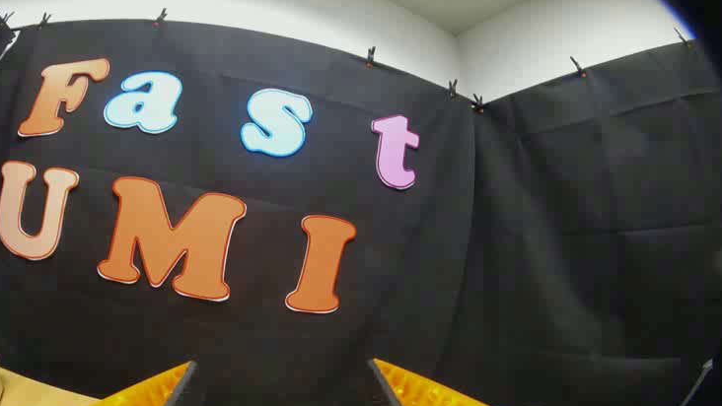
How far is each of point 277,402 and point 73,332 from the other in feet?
2.134

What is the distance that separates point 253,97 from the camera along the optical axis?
0.849 meters

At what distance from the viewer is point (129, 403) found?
7.4 centimetres

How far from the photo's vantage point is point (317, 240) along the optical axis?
0.859 metres

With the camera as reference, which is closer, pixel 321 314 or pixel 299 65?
pixel 321 314

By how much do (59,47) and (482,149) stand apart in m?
1.563

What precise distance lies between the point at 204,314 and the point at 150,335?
17.3cm

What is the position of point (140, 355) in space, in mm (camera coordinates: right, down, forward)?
(-571, 469, 623)

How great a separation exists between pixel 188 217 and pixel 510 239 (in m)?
0.937

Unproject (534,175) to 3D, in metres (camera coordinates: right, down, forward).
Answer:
(0.565, -0.111, 0.936)

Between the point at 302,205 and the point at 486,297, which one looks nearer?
the point at 302,205

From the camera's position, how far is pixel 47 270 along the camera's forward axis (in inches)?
21.55

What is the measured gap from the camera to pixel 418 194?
1019 mm

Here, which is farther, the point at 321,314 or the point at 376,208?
the point at 376,208

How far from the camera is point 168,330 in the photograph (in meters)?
0.668

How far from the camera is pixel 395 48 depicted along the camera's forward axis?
1.535 metres

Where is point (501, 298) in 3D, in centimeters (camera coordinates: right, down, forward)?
(44.9, 31.5, 89.6)

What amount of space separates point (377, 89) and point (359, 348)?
0.939 metres

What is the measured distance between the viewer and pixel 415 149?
1.040 metres

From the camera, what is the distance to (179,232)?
0.717m

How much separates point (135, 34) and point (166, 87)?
0.989ft
